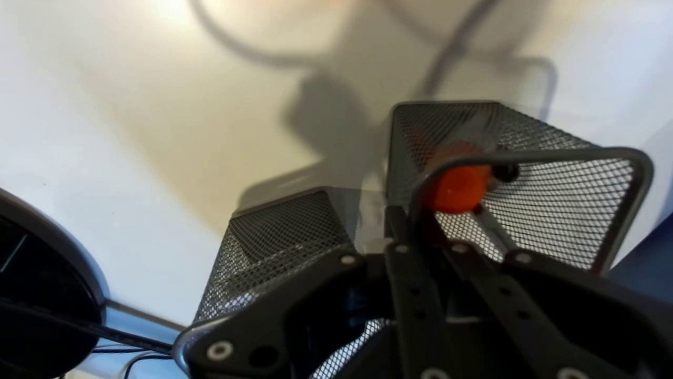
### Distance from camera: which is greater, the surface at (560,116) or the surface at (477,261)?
the surface at (560,116)

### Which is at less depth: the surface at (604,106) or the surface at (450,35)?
the surface at (450,35)

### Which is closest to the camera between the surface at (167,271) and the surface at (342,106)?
the surface at (342,106)

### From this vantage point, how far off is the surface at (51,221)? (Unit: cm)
~24.2cm

